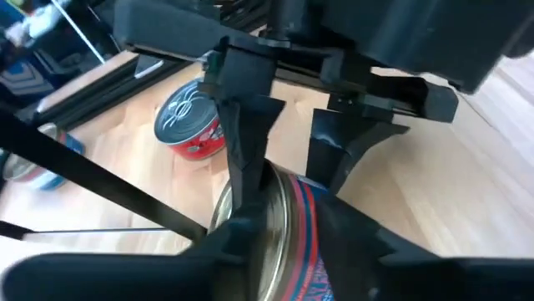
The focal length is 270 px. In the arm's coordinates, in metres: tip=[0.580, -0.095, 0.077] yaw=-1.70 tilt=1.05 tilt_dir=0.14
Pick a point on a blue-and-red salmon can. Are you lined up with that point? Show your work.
Blue-and-red salmon can: pixel (22, 171)
Going straight down, the gripper lands at: (295, 202)
Gap right in the picture ≈ -0.352 m
Gap up in the picture ≈ 0.127 m
Picture right, in the arm's axes = (cos(yaw), sin(yaw)) = (cos(-1.70), sin(-1.70)) = (-0.129, -0.992)
Picture up, in the arm's axes = (-sin(yaw), cos(yaw)) = (0.992, -0.129)
Move = gap right * picture right + gap up * picture up = -0.352 * (-0.129, -0.992) + 0.127 * (0.992, -0.129) = (0.171, 0.333) m
Goal = tip + move = (0.580, -0.095) + (0.171, 0.333) = (0.751, 0.238) m
Distance to move = sqrt(0.171^2 + 0.333^2) = 0.374 m
Lined up (within 0.02 m)? 0.374 >= 0.02, so no
